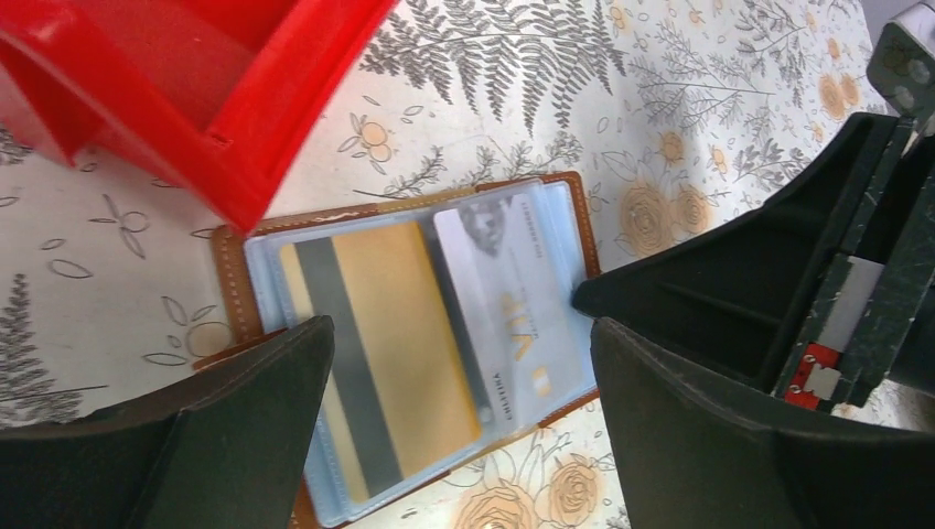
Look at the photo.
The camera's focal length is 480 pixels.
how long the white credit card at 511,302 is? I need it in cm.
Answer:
9 cm.
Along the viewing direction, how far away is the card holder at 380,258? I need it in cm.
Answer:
17 cm.
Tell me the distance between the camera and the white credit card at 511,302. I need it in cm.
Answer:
19 cm.
